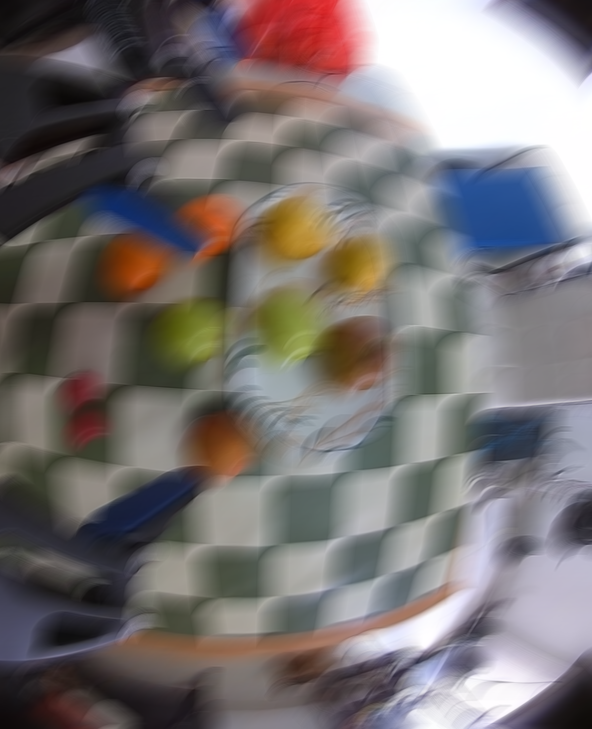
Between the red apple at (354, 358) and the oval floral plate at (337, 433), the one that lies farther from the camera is the oval floral plate.
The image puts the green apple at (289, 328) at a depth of 212 mm.
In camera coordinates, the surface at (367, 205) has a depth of 318 mm.
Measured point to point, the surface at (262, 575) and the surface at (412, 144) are 708 mm apart.
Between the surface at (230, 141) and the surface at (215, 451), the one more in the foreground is the surface at (215, 451).
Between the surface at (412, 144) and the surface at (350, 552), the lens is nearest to the surface at (350, 552).
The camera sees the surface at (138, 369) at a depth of 238 mm.
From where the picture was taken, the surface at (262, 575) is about 239 mm away.
